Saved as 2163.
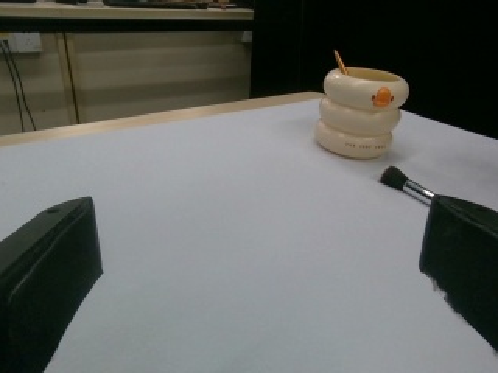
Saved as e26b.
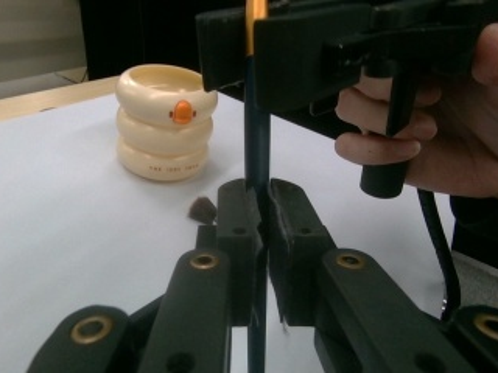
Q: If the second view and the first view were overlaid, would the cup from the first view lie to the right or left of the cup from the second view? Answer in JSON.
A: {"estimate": "right"}
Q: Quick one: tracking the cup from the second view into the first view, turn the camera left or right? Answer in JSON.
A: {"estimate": "right"}
